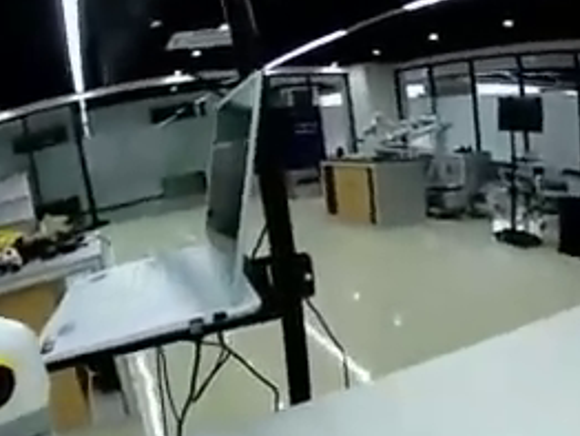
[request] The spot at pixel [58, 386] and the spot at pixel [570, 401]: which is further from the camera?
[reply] the spot at pixel [58, 386]
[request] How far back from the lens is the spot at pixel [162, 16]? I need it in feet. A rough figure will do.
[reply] 14 feet
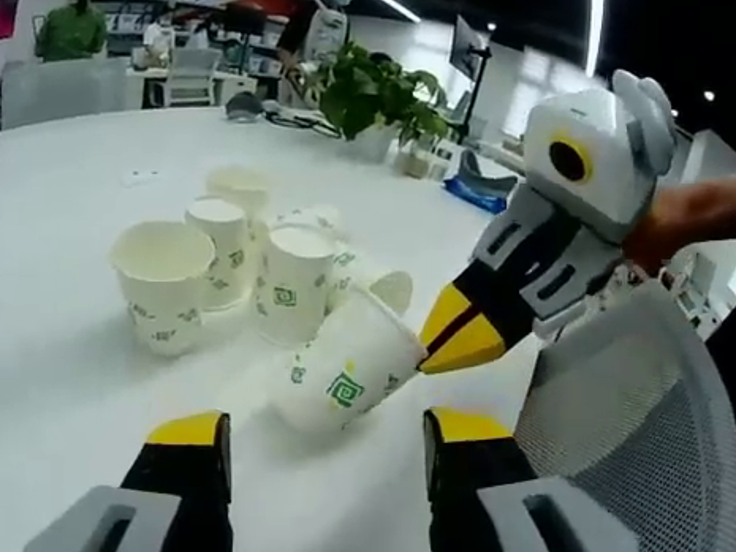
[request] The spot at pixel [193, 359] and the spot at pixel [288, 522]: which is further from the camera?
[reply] the spot at pixel [193, 359]
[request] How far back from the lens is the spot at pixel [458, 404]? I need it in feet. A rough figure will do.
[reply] 1 foot
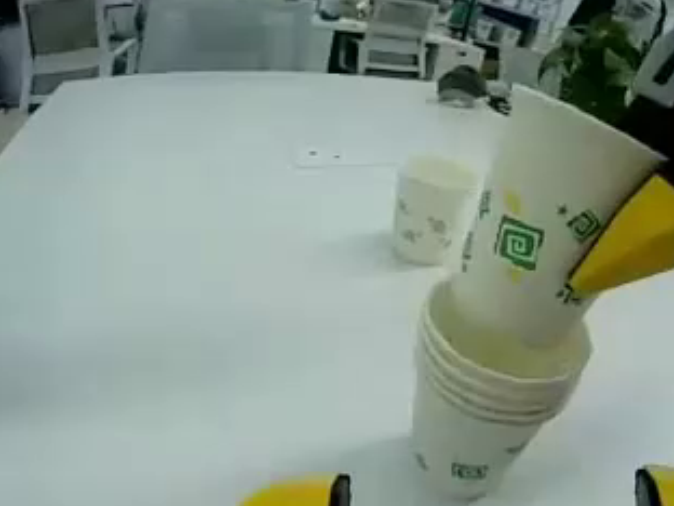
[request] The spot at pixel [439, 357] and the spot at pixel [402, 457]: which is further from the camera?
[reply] the spot at pixel [402, 457]
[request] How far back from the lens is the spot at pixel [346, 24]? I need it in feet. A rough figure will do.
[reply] 9 feet
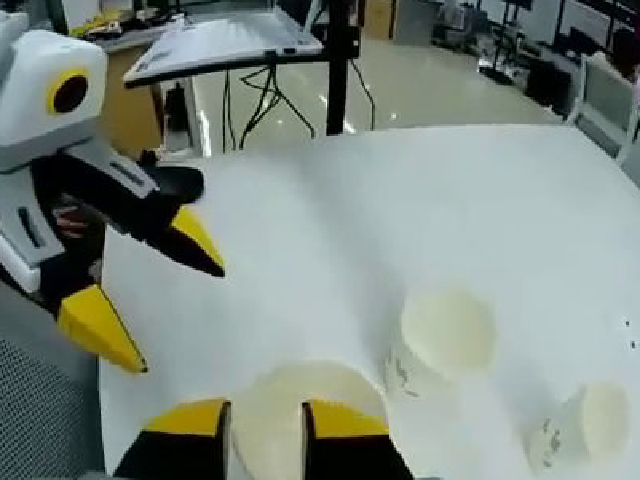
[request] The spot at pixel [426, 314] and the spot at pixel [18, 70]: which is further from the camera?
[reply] the spot at pixel [426, 314]
